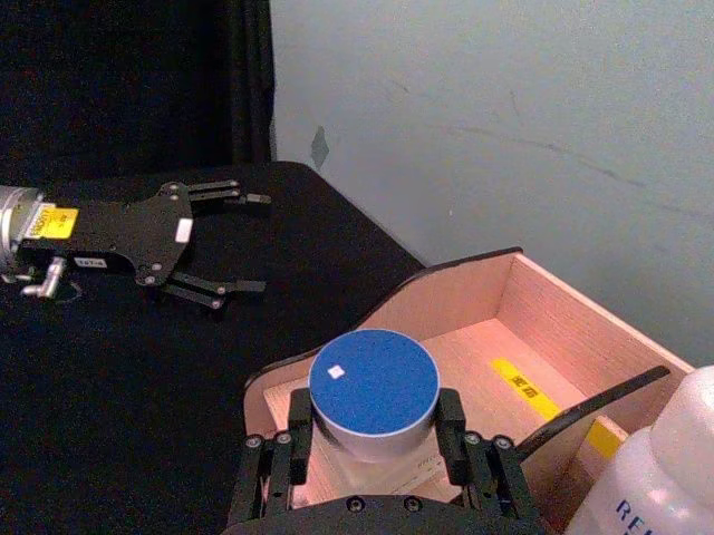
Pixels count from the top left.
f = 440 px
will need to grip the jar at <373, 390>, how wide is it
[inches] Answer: 1.8 in
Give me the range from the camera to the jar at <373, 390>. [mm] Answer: 151 mm
